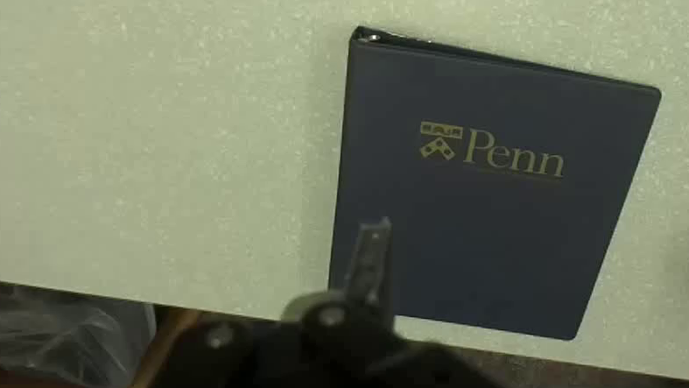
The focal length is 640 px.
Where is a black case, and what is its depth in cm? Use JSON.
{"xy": [502, 229], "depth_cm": 61.3}
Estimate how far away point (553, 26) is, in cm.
52.0
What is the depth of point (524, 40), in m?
0.530
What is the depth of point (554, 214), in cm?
59.8
